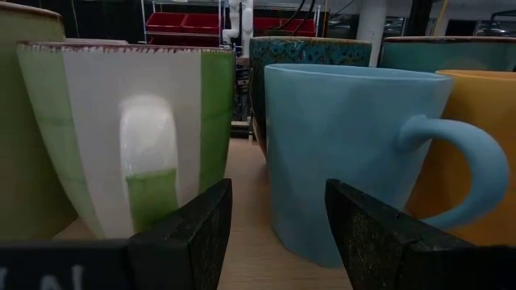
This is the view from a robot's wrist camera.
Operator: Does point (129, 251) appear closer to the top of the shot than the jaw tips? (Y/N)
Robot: N
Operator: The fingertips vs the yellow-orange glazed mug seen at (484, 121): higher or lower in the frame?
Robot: lower
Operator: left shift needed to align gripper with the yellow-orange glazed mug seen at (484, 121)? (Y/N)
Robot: N
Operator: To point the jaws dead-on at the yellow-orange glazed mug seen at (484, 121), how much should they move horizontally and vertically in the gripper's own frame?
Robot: right 9.6 cm, up 2.6 cm
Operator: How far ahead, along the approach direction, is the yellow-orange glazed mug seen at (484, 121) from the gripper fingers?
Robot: 2.3 cm
